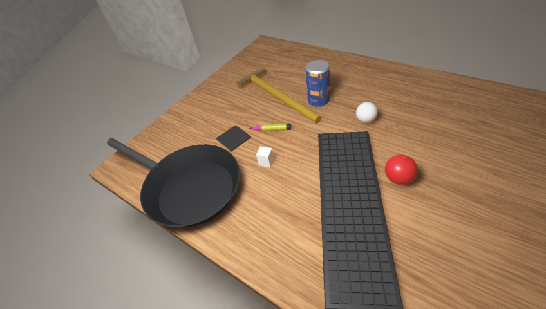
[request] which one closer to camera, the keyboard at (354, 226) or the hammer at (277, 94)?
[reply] the keyboard
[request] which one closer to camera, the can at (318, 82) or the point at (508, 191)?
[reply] the point at (508, 191)
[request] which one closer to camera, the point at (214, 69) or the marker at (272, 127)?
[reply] the marker at (272, 127)
